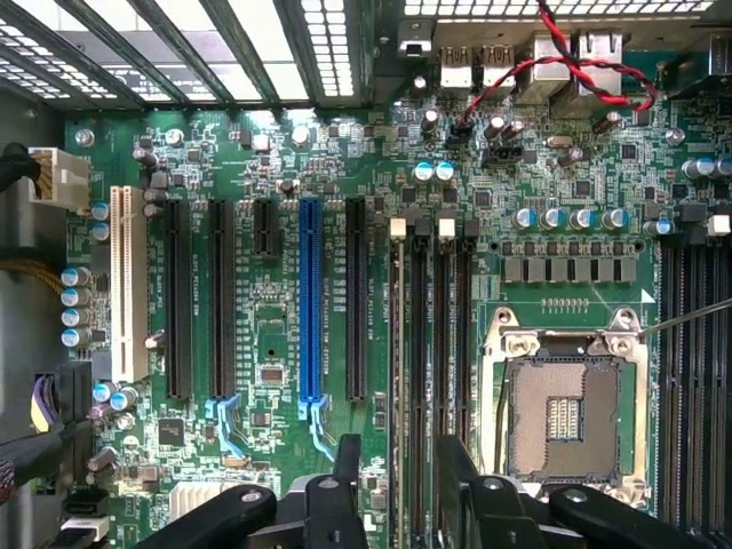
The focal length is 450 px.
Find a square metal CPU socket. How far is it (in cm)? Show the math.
Location: (563, 397)
Edges: (509, 418), (617, 420)
Size in the image = sqrt((617 - 509)^2 + (420 - 418)^2) = 108 px
Actual size ≈ 5.0 cm
Distance from the camera = focal length * actual size / size in the image = 450 * 5.0 / 108 = 20.8 cm
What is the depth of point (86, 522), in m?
0.206
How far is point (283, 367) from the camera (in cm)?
20.9
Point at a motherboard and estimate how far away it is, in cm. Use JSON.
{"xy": [309, 279], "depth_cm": 19.9}
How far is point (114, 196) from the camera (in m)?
0.193
